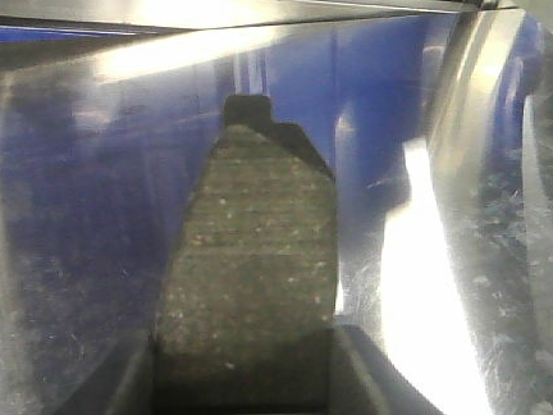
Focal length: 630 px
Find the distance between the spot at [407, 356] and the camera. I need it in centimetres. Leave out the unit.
37.6
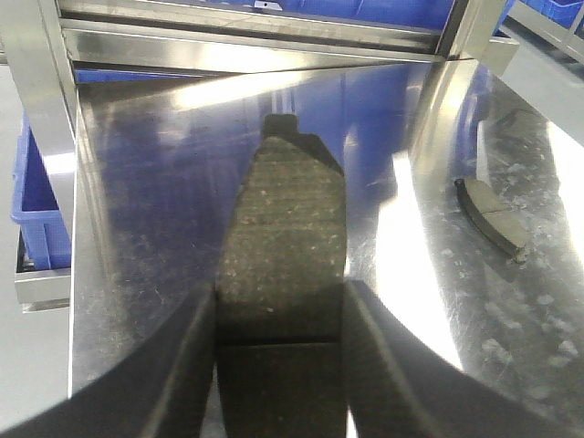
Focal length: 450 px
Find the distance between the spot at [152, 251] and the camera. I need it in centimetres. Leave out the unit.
38.7
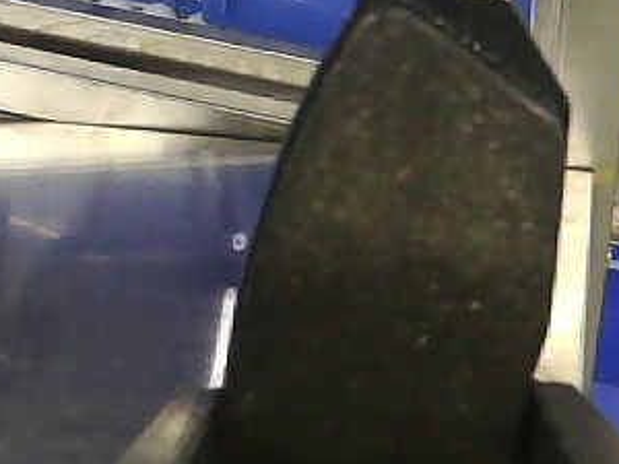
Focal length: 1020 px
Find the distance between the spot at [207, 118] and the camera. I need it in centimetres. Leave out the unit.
72.3
